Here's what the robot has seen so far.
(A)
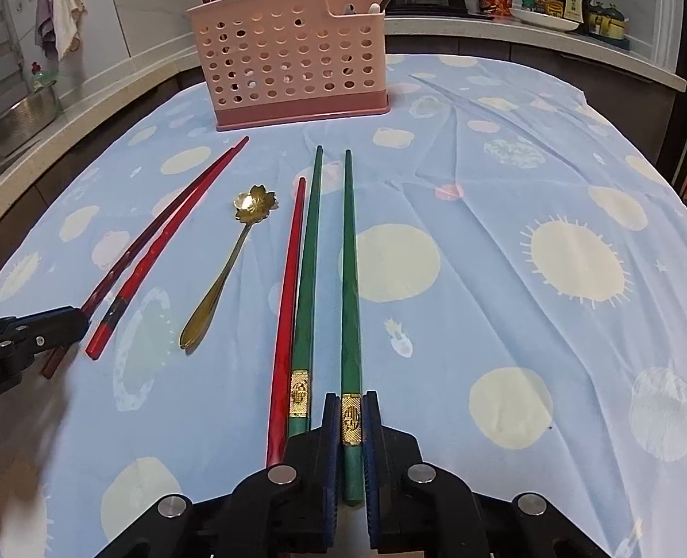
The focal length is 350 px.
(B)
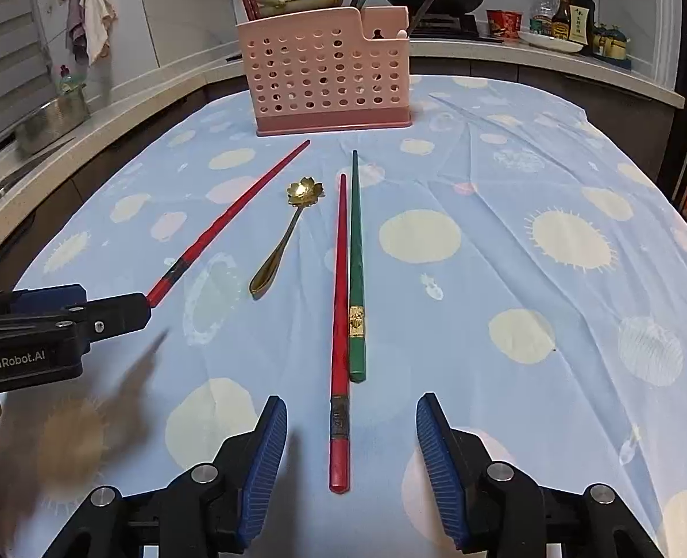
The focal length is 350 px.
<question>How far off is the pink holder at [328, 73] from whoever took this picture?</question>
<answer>about 0.340 m</answer>
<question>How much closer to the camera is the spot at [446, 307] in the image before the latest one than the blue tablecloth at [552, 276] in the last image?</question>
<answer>0.028 m</answer>
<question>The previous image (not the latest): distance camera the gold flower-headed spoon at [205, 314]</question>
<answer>about 0.165 m</answer>
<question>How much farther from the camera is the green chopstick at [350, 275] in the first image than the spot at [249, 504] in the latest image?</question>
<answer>0.104 m</answer>
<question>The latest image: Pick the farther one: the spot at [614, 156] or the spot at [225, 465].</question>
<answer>the spot at [614, 156]</answer>
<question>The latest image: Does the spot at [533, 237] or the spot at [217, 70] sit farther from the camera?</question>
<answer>the spot at [217, 70]</answer>
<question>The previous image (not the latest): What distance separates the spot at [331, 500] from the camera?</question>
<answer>about 0.068 m</answer>
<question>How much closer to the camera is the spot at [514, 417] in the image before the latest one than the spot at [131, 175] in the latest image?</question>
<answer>0.274 m</answer>
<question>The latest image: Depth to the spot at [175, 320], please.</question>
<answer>about 0.190 m</answer>
